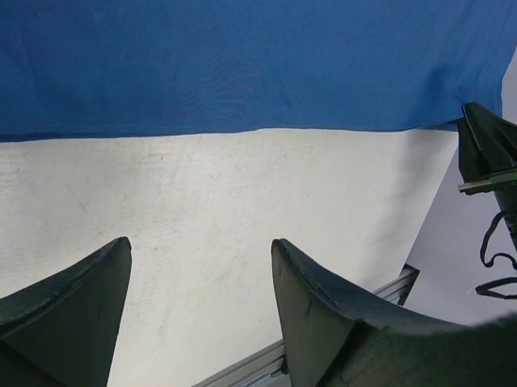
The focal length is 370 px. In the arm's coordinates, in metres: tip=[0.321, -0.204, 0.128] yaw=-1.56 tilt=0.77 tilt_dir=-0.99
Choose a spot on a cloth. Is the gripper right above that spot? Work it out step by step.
Cloth: at (29, 56)
Spot straight below the gripper: (96, 164)
Error right in the image ≈ -0.030 m
Error up in the image ≈ 0.066 m
Image right, in the arm's axes = (cos(yaw), sin(yaw)) = (cos(-1.56), sin(-1.56)) = (0.011, -1.000)
Image up, in the arm's axes = (-sin(yaw), cos(yaw)) = (1.000, 0.011)
Move = error right × image right + error up × image up = -0.030 × (0.011, -1.000) + 0.066 × (1.000, 0.011) = (0.066, 0.031) m
New position = tip + move = (0.321, -0.204) + (0.066, 0.031) = (0.387, -0.173) m
Distance to move = √(0.066² + 0.031²) = 0.073 m
Lined up (within 0.02 m)? 0.073 ≥ 0.02, so no
